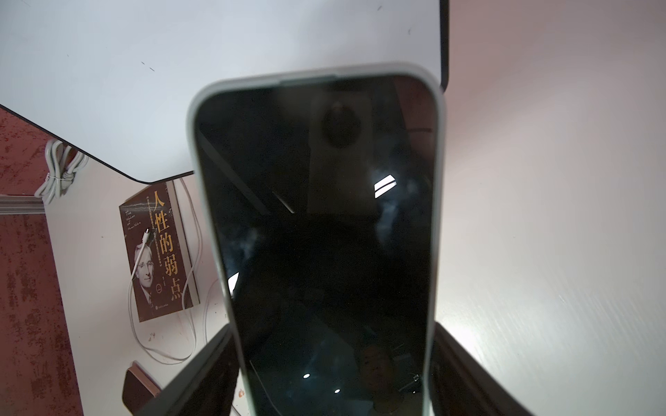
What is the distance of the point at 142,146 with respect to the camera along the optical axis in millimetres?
278

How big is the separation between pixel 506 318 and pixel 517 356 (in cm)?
3.4

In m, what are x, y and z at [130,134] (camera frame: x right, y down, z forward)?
(-0.223, -0.074, 0.262)

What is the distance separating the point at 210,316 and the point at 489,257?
394 millimetres

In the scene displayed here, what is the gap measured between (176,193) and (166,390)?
41.2 centimetres

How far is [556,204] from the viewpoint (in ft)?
0.698

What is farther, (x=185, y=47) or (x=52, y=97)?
(x=52, y=97)

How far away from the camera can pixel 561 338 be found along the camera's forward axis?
0.211 m

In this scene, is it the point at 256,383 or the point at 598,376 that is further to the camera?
the point at 598,376

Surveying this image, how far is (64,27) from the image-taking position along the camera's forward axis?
0.558 ft

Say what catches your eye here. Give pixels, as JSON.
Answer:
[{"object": "phone", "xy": [316, 217]}]

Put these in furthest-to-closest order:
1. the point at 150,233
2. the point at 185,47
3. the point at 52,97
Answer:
the point at 150,233, the point at 52,97, the point at 185,47

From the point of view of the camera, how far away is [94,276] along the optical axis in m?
0.505

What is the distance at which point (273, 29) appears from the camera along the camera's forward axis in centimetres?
16.1

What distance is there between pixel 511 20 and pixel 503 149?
0.385ft

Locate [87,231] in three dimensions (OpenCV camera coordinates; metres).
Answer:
(-0.538, 0.057, 0.519)

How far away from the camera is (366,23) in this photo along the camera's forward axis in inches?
6.05

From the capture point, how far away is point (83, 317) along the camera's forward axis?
1.715 feet
